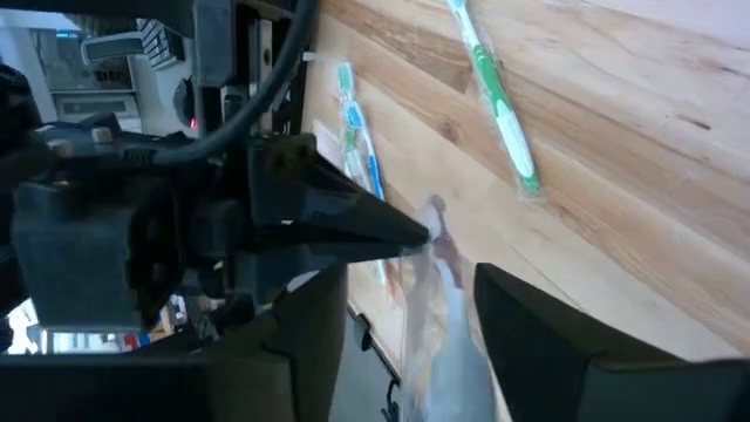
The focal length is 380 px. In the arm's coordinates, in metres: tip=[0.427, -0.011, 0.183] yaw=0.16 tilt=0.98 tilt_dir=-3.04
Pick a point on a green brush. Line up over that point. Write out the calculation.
Green brush: pixel (498, 106)
Spot straight below the gripper: (681, 187)
Error right in the image ~ -0.122 m
Error up in the image ~ 0.039 m
Image right, in the arm's axes = (cos(yaw), sin(yaw)) = (cos(0.16), sin(0.16)) = (0.987, 0.159)
Image up, in the arm's axes = (-sin(yaw), cos(yaw)) = (-0.159, 0.987)
Move = error right * image right + error up * image up = -0.122 * (0.987, 0.159) + 0.039 * (-0.159, 0.987) = (-0.127, 0.019) m
Goal = tip + move = (0.427, -0.011) + (-0.127, 0.019) = (0.300, 0.008) m
Length of the move = sqrt((-0.127)**2 + 0.019**2) = 0.128 m
Lined up to begin with (within 0.02 m)? 0.128 >= 0.02, so no
